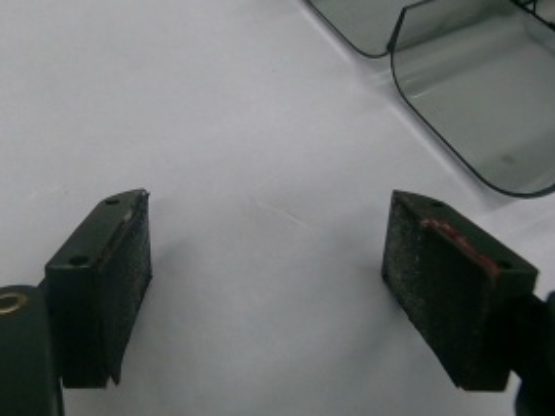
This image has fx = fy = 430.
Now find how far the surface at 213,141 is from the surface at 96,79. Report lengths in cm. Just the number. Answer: 4.9
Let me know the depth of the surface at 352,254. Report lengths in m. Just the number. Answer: 0.114
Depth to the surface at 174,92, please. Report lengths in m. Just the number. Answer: 0.136
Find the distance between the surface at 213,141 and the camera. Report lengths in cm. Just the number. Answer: 12.8
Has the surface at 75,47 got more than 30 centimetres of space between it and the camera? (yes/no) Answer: no
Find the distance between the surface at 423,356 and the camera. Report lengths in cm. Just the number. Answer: 10.3
